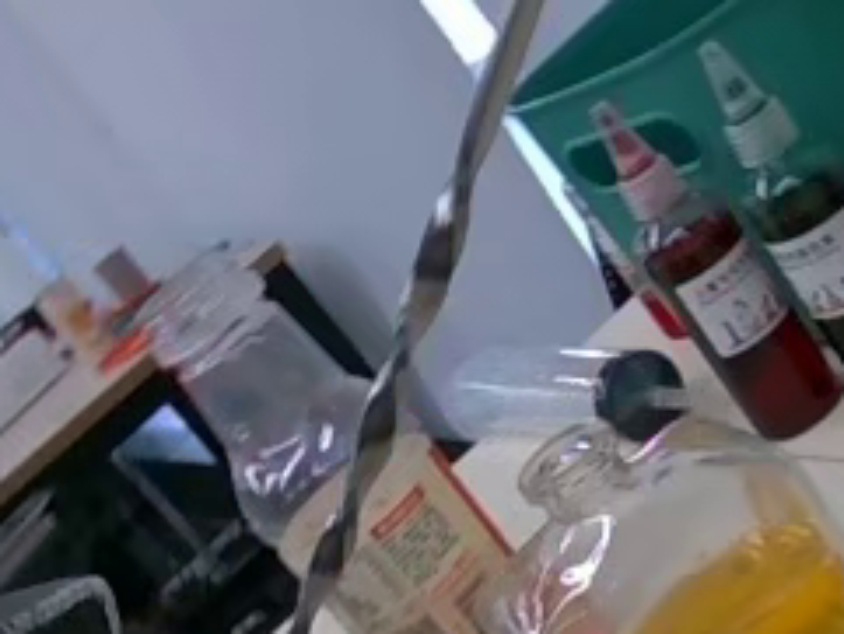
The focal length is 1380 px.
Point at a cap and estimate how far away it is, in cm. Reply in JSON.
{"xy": [765, 131], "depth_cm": 47.7}
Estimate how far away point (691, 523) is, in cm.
37.1
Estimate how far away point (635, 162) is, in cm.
50.3
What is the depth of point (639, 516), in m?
0.375
